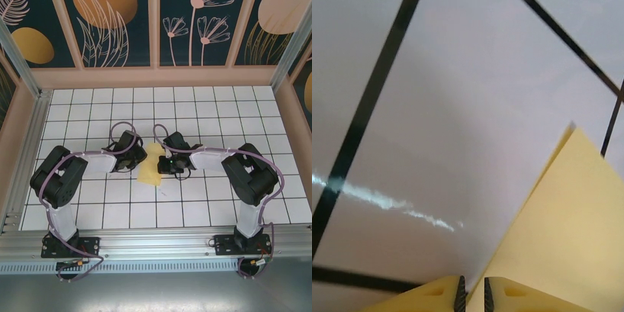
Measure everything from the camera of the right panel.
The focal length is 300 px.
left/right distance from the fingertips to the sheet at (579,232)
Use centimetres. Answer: 4.6 centimetres right.
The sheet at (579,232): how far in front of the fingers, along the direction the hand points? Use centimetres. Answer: Approximately 3.9 centimetres.
